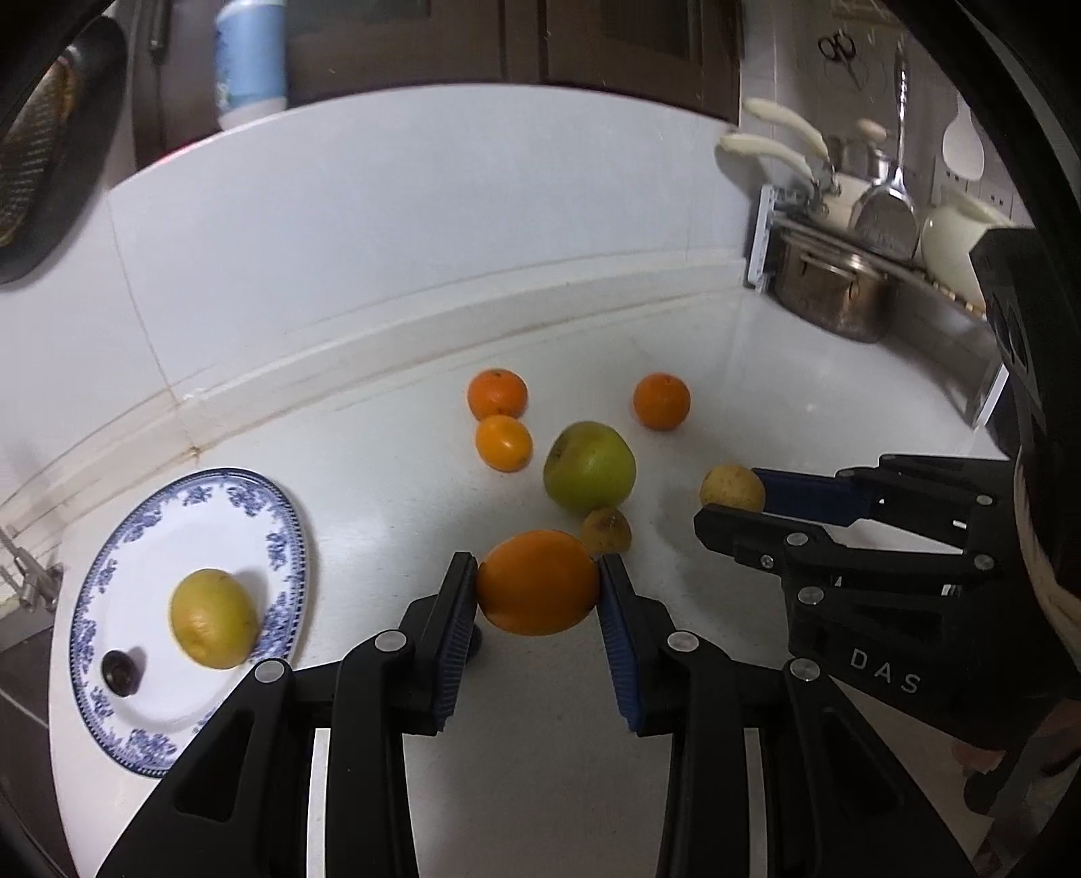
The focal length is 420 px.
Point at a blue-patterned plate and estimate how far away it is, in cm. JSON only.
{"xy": [227, 519], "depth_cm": 21.6}
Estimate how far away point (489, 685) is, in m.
0.158
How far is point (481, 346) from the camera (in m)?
0.379
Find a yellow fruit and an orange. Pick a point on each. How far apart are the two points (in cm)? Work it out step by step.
Yellow fruit: at (734, 485), depth ≈ 14.8 cm
Orange: at (538, 583), depth ≈ 10.1 cm
Offset in the image plane ≈ 7.9 cm
Depth offset = 14.8 − 10.1 = 4.7 cm
Total distance = √(offset in the image plane² + depth offset²) = √(7.9² + 4.7²) = 9.2 cm
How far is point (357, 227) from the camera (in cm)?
27.0
